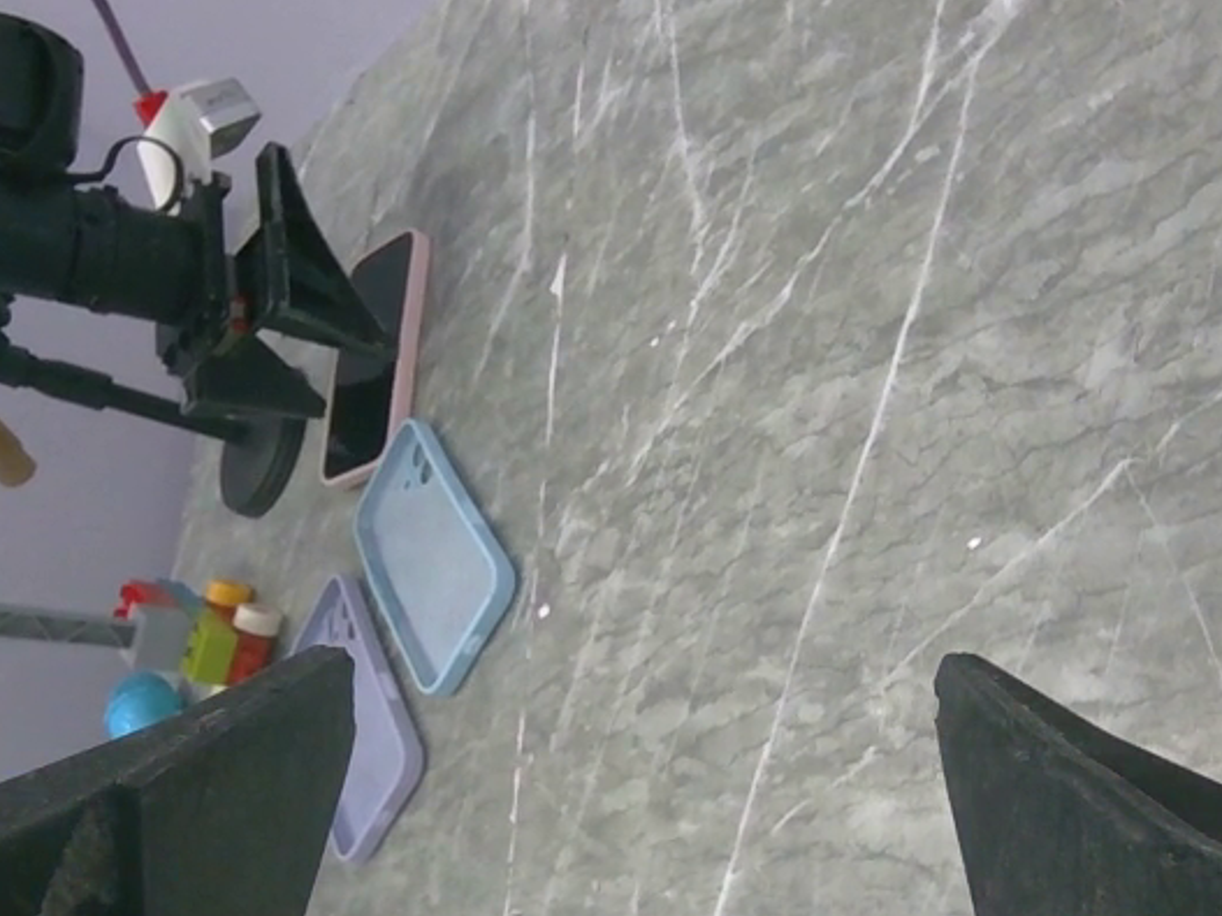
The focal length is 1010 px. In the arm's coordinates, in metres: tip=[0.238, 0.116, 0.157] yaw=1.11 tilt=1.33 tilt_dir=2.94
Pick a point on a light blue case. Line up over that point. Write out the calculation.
Light blue case: pixel (439, 569)
Going straight down, the gripper lands at: (1099, 763)
Error right in the image ≈ -0.310 m
Error up in the image ≈ 0.124 m
Image right, in the arm's axes = (cos(yaw), sin(yaw)) = (cos(1.11), sin(1.11)) = (0.445, 0.896)
Image up, in the arm's axes = (-sin(yaw), cos(yaw)) = (-0.896, 0.445)
Move = error right × image right + error up × image up = -0.310 × (0.445, 0.896) + 0.124 × (-0.896, 0.445) = (-0.249, -0.223) m
Target = tip + move = (0.238, 0.116) + (-0.249, -0.223) = (-0.011, -0.107) m
Length of the move = √((-0.249)² + (-0.223)²) = 0.334 m
Lined up to begin with (within 0.02 m)? 0.334 ≥ 0.02, so no
